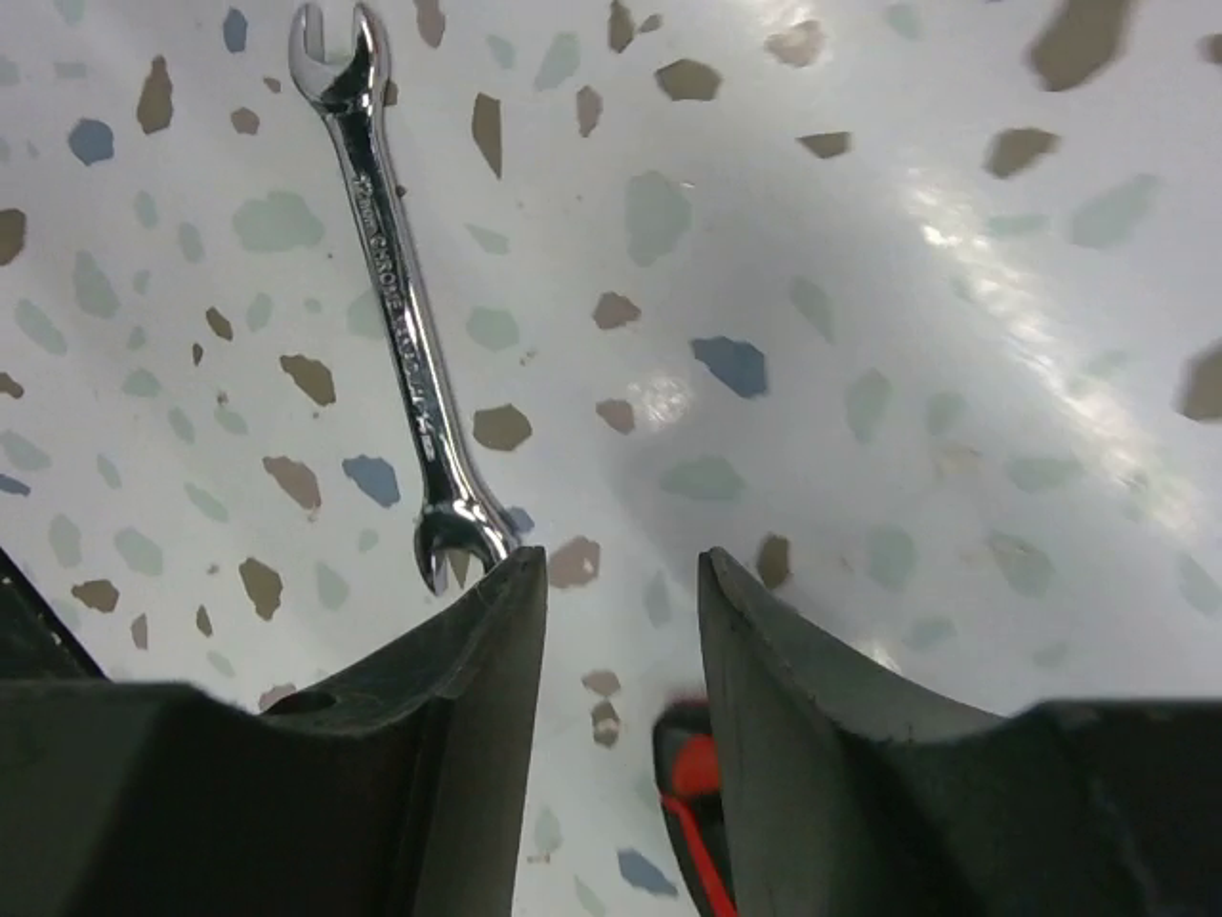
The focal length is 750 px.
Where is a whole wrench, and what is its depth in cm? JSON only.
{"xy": [464, 516], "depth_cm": 19.9}
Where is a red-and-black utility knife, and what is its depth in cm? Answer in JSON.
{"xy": [684, 755], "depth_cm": 18.2}
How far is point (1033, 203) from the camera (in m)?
0.146
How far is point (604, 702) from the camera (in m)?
0.202
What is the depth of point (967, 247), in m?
0.152
